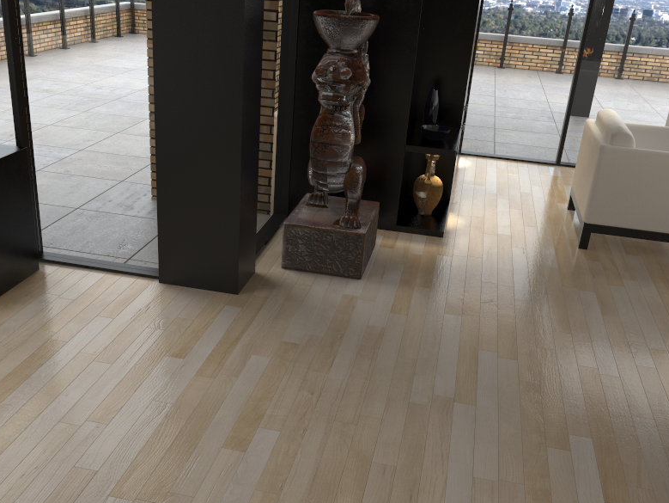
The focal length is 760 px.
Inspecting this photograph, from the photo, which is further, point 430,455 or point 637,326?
point 637,326

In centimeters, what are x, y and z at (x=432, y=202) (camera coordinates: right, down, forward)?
(73, -36, 577)

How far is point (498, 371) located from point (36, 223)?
9.40 ft

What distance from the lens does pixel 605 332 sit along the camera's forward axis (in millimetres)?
4283

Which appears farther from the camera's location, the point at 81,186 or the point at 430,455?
the point at 81,186

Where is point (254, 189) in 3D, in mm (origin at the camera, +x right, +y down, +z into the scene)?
(-465, -357, 4434)

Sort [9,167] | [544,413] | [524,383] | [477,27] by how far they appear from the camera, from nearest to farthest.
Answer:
[544,413] < [524,383] < [9,167] < [477,27]

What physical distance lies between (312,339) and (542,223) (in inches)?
109

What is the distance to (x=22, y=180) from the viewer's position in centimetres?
422

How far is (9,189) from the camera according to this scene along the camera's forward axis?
4101 mm

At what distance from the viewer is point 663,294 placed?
4.86 meters

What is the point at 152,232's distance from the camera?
445 cm

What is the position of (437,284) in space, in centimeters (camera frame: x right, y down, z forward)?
(64, 21, 474)

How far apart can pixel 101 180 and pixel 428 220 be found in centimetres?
246

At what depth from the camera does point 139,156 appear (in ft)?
14.1

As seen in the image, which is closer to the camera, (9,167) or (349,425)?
(349,425)

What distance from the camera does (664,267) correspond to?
530cm

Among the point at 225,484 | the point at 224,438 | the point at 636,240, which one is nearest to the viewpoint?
the point at 225,484

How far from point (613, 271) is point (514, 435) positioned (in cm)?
230

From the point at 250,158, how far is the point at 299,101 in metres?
1.27

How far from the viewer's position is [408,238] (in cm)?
547

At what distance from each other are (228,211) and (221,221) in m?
0.07

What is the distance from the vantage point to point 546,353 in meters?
3.99
